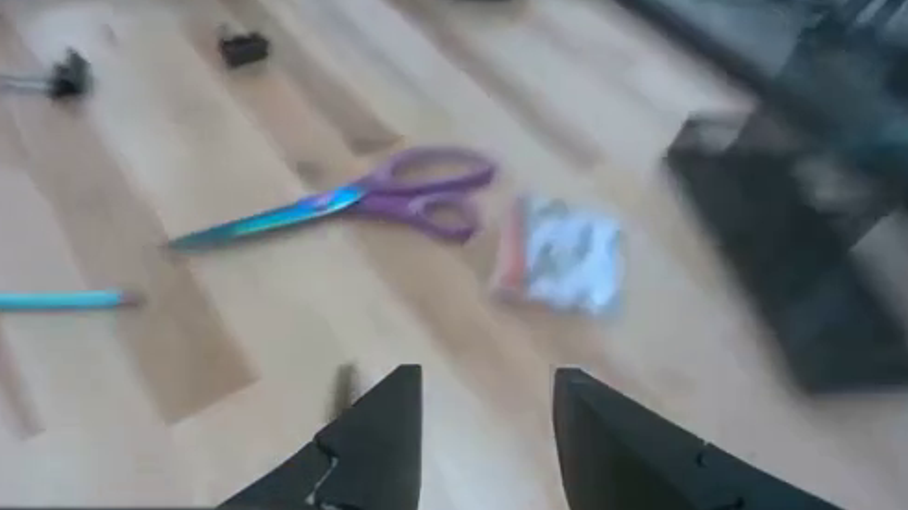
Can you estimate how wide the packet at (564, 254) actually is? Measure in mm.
80
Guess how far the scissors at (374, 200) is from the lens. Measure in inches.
14.6
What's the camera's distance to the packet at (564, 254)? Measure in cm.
36.7
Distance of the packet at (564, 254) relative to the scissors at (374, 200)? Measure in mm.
121
